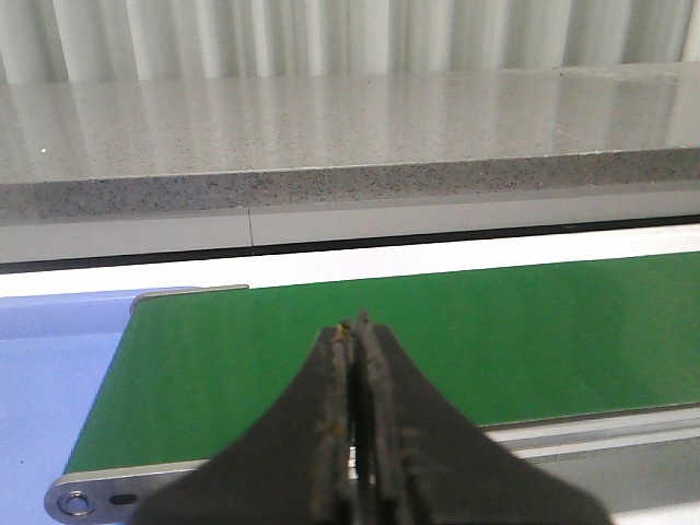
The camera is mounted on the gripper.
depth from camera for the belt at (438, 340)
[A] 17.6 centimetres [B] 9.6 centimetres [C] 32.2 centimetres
C
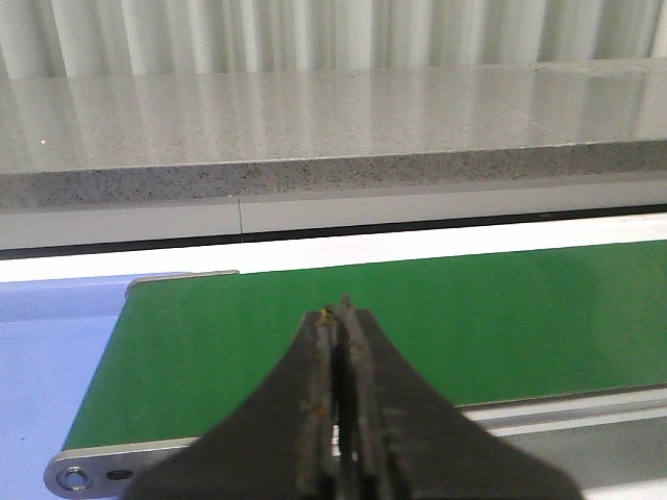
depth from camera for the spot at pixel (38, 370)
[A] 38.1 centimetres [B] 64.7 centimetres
A
